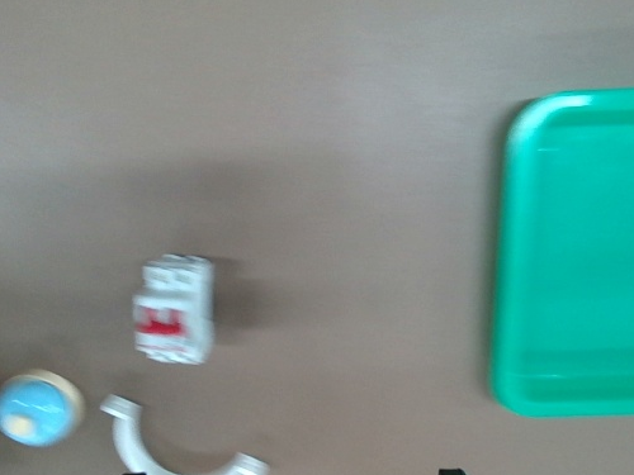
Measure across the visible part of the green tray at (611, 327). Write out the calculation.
Actual span ≈ 26.5 cm
Edges: (610, 90), (610, 413)
Apparent span = 413 - 90 = 323 px
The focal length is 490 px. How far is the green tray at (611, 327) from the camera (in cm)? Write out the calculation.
Depth = focal length * actual span / apparent span = 490 * 26.5 / 323 = 40.2 cm
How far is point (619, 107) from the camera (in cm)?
34.8
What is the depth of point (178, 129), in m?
0.380
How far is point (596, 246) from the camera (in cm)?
40.3
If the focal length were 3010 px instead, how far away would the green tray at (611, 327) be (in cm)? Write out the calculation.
Depth = focal length * actual span / apparent span = 3010 * 26.5 / 323 = 247.0 cm
